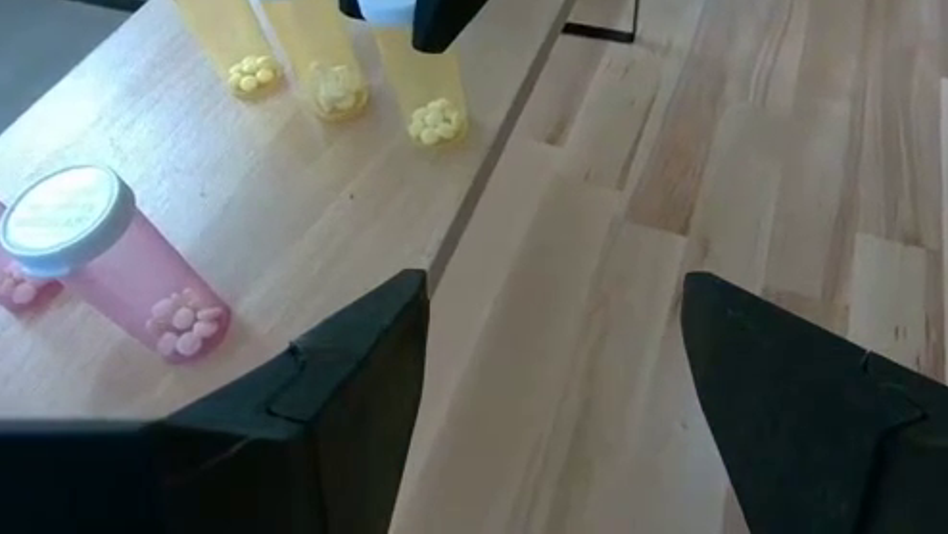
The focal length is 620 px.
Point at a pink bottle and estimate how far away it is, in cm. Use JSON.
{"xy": [77, 235], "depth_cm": 13.3}
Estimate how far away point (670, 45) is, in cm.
46.0
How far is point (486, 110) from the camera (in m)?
0.230
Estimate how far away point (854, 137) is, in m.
0.390
